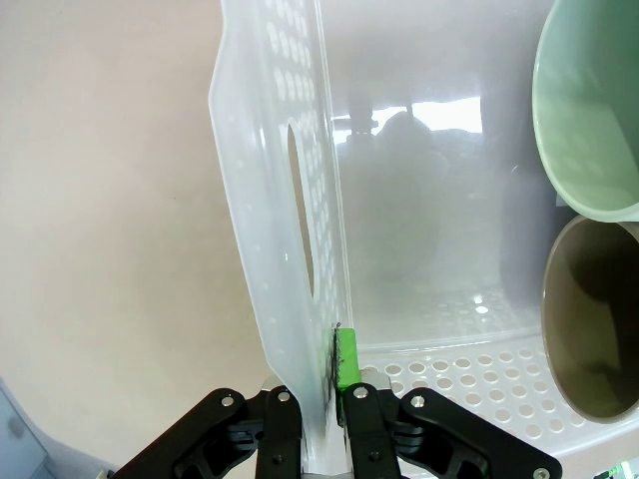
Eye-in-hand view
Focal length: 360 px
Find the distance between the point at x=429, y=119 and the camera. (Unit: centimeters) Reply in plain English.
The z-distance from the camera to the point at x=429, y=119 is 14.7 cm.

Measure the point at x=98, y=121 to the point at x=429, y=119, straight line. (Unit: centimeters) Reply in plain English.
A straight line from the point at x=98, y=121 to the point at x=429, y=119 would be 17.3 cm long.

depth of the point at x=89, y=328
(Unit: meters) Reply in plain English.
The distance between the lens and the point at x=89, y=328 is 0.232 m.

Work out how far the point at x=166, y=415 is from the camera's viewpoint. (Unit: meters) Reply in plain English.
The range from the camera to the point at x=166, y=415 is 0.257 m.

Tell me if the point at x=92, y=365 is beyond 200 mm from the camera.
Yes

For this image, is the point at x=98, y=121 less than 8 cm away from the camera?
No

